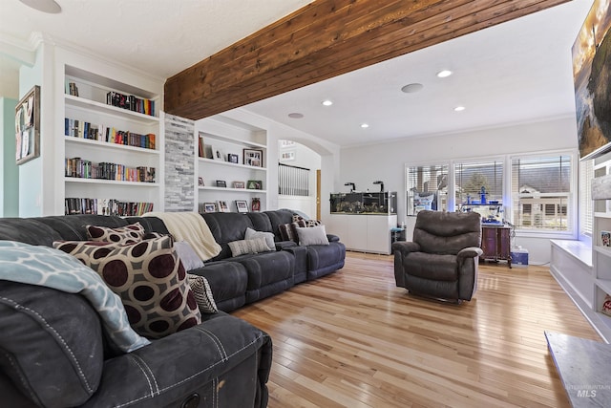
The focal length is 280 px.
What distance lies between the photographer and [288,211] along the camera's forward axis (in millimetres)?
4562

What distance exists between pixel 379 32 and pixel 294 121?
3353mm

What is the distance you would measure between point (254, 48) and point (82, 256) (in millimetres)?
2313

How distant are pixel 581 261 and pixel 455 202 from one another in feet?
9.86

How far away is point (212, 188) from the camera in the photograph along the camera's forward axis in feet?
14.3

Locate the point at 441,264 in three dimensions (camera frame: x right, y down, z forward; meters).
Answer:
(1.37, 0.61, 2.88)

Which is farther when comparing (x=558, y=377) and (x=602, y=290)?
(x=602, y=290)

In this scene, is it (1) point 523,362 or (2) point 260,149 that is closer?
(1) point 523,362

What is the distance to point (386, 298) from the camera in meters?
3.05

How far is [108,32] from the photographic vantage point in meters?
2.63

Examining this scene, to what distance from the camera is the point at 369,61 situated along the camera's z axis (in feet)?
7.82

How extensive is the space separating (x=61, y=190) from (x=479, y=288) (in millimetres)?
4761

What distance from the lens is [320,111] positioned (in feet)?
15.1

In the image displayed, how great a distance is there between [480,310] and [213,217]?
296 cm

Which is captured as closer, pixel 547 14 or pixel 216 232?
pixel 547 14

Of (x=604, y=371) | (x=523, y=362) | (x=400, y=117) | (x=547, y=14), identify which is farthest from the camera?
(x=400, y=117)

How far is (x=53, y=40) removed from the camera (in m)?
2.74

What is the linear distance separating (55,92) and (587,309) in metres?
5.44

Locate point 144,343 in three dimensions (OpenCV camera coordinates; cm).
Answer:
(-51, 44, 90)

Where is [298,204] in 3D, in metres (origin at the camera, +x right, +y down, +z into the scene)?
(-0.21, 0.03, 8.31)

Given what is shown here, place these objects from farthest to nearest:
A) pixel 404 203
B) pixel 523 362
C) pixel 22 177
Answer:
pixel 404 203 → pixel 22 177 → pixel 523 362

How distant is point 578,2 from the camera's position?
82.4 inches

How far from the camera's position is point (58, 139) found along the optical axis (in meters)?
2.84
